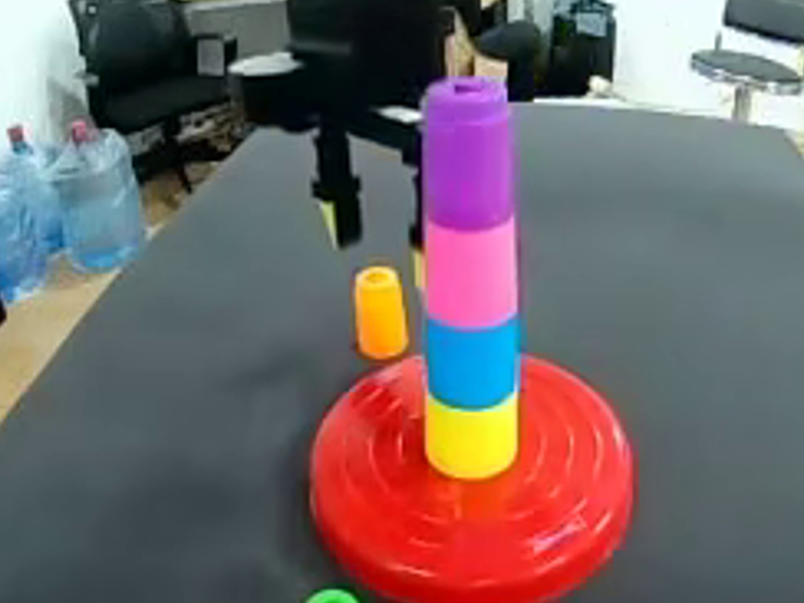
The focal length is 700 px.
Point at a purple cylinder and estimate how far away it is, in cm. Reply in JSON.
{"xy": [462, 110], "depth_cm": 23.5}
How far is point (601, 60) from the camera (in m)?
2.681
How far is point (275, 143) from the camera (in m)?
0.793
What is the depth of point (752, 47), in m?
2.199
